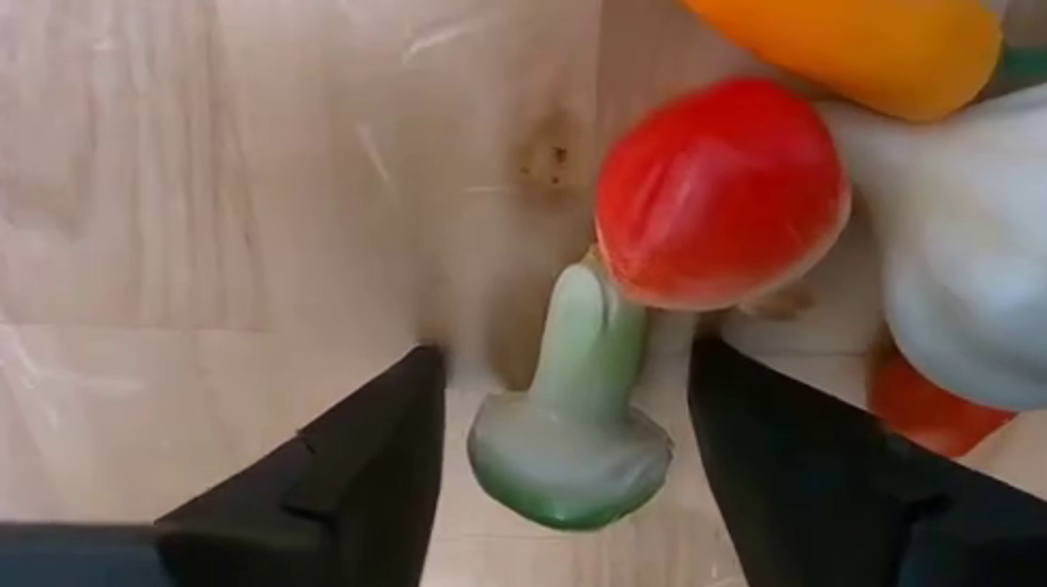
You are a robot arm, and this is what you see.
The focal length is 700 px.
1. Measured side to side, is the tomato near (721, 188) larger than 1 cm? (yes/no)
yes
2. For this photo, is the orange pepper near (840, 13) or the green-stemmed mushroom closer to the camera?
The orange pepper.
